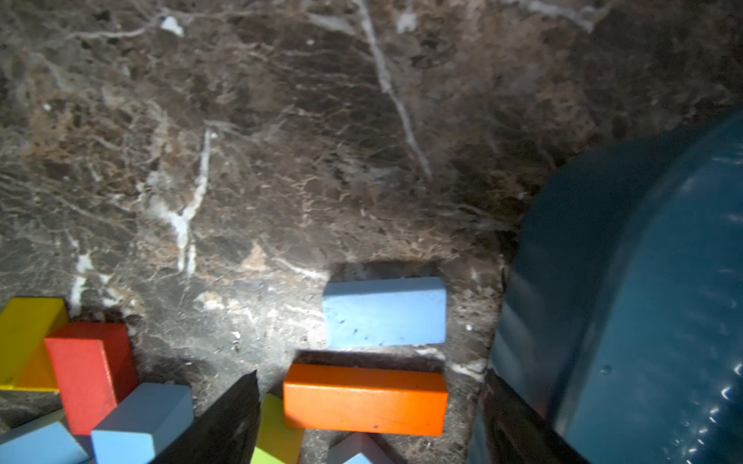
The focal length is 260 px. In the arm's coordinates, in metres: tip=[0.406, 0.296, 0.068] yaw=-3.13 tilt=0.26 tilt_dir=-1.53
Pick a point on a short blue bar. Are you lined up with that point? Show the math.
Short blue bar: at (384, 313)
Going straight down, the gripper lands at: (370, 331)
Offset right in the picture ≈ 0.008 m
Offset up in the picture ≈ 0.009 m
Picture right, in the arm's axes = (cos(yaw), sin(yaw)) = (cos(-3.13), sin(-3.13)) = (-1.000, -0.012)
Picture up, in the arm's axes = (-sin(yaw), cos(yaw)) = (0.012, -1.000)
Move = offset right * picture right + offset up * picture up = 0.008 * (-1.000, -0.012) + 0.009 * (0.012, -1.000) = (-0.008, -0.009) m
Target = tip + move = (0.406, 0.296) + (-0.008, -0.009) = (0.398, 0.287) m
Length of the move = sqrt((-0.008)^2 + (-0.009)^2) = 0.012 m
Lined up (within 0.02 m)? 0.012 < 0.02, so yes
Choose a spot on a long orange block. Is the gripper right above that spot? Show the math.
Long orange block: at (364, 400)
Going straight down, the gripper lands at: (370, 331)
Offset right in the picture ≈ -0.002 m
Offset up in the picture ≈ -0.039 m
Picture right, in the arm's axes = (cos(yaw), sin(yaw)) = (cos(-3.13), sin(-3.13)) = (-1.000, -0.012)
Picture up, in the arm's axes = (-sin(yaw), cos(yaw)) = (0.012, -1.000)
Move = offset right * picture right + offset up * picture up = -0.002 * (-1.000, -0.012) + (-0.039) * (0.012, -1.000) = (0.002, 0.039) m
Target = tip + move = (0.406, 0.296) + (0.002, 0.039) = (0.408, 0.335) m
Length of the move = sqrt(0.002^2 + 0.039^2) = 0.039 m
Lined up (within 0.02 m)? 0.039 >= 0.02, so no
